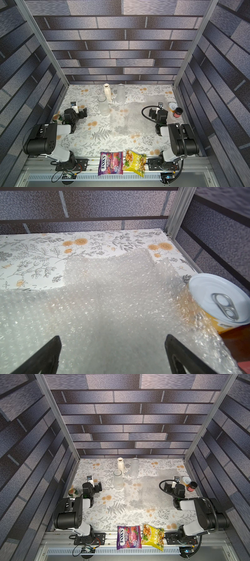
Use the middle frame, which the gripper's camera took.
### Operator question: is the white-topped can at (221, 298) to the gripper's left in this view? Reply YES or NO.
NO

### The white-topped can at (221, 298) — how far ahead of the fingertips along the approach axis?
5.4 centimetres

